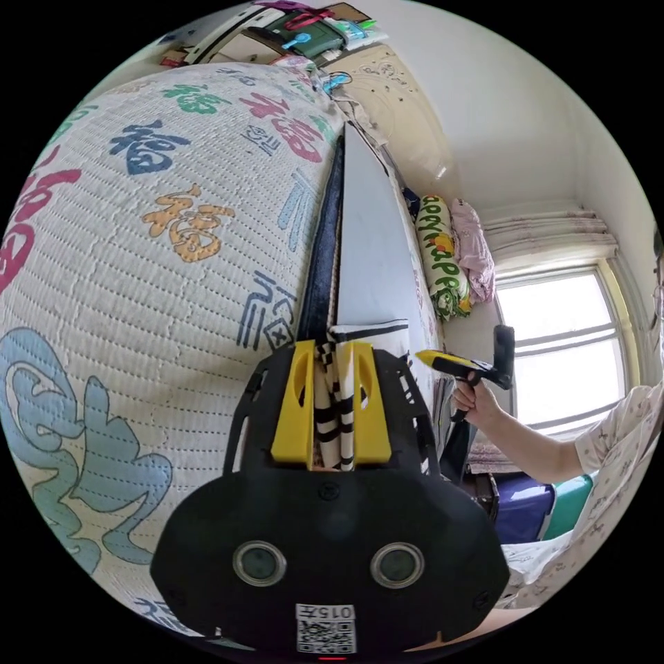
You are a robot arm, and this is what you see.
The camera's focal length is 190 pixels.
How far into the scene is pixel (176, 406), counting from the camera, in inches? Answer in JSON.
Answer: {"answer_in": 3.1}
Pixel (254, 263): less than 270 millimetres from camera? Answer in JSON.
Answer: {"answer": true}
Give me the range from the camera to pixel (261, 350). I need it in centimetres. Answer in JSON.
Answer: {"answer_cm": 12.7}
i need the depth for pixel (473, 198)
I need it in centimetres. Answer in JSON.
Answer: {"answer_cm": 123.8}
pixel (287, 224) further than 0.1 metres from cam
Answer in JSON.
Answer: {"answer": true}
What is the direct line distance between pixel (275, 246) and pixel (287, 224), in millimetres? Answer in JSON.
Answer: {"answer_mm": 35}
